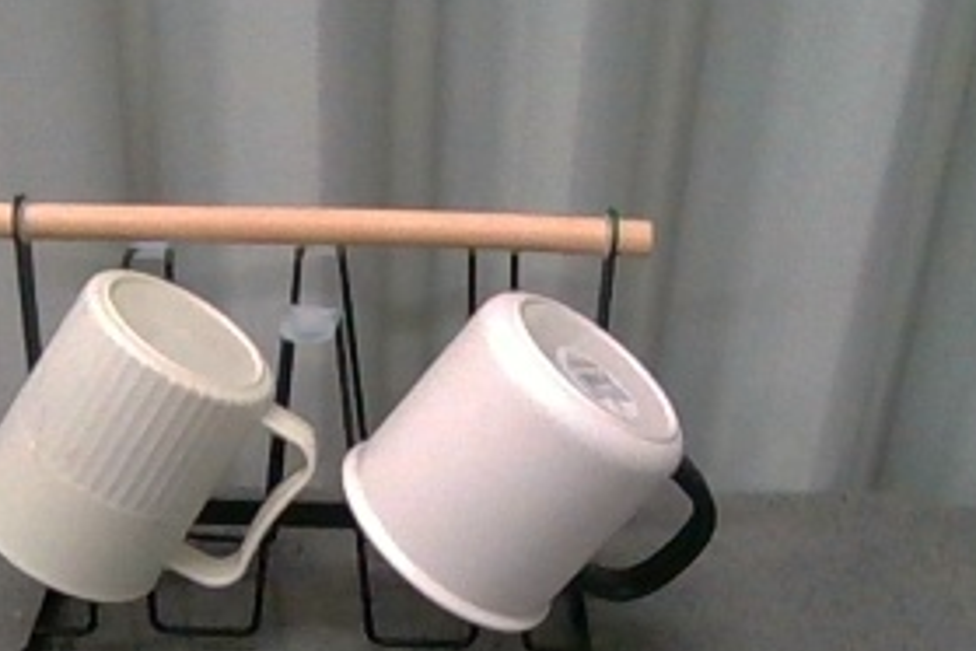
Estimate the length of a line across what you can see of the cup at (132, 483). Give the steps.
True size ≈ 11.5 cm
Endpoints: (63, 592), (234, 324)
Size in pixels = √((234 − 63)² + (592 − 324)²) = 318 px
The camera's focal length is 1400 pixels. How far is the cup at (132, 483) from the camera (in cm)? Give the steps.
Distance from the camera = focal length × true size / size in pixels = 1400 × 11.5 / 318 = 50.6 cm
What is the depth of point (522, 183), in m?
0.64
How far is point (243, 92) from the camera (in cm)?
61.2
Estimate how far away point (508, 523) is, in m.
0.47
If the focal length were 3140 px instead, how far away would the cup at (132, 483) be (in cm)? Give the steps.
Distance from the camera = focal length × true size / size in pixels = 3140 × 11.5 / 318 = 113.6 cm
